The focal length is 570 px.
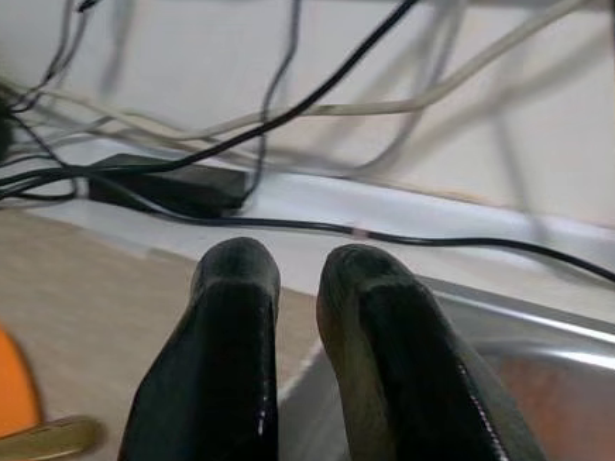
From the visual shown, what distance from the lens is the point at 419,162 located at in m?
0.444

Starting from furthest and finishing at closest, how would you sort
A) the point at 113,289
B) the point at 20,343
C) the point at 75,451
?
the point at 113,289 → the point at 20,343 → the point at 75,451

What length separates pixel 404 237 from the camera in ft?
1.441

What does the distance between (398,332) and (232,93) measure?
0.437 meters

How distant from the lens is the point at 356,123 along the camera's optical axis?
0.448m

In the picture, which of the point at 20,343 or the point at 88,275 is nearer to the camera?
the point at 20,343

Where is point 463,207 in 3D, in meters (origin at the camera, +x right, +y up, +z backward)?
(0.117, 0.017, -0.437)

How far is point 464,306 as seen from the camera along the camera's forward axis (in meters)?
0.358

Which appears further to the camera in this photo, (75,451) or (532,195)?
(532,195)

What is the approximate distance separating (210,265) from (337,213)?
0.372 meters

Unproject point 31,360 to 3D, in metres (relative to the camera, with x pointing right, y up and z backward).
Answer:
(-0.137, -0.065, -0.268)

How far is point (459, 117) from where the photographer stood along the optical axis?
1.378 feet

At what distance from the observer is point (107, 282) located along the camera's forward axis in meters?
0.349

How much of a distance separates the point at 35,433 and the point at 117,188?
10.87 inches

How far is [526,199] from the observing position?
0.426 metres

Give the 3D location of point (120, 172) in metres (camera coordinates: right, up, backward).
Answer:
(-0.158, 0.049, -0.459)

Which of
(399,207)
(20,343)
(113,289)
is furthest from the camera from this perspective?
(399,207)

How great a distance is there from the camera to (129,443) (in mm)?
62

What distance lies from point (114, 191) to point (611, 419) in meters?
0.386

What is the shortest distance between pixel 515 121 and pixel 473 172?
0.154 feet

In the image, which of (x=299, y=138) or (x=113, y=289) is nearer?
(x=113, y=289)

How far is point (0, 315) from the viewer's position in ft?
0.991

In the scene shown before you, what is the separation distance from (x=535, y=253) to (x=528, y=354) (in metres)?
0.110
